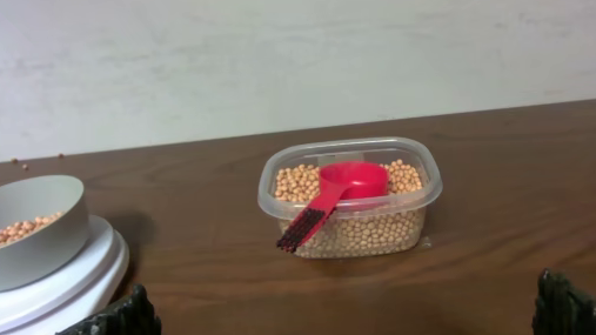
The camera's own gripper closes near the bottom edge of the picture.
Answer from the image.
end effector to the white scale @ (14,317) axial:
138 mm
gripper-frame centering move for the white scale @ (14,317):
237 mm to the left / 133 mm down
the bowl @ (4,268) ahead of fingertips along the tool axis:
155 mm
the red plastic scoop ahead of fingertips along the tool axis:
222 mm
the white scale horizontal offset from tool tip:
237 mm to the left
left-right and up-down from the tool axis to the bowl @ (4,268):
247 mm to the left / 101 mm down
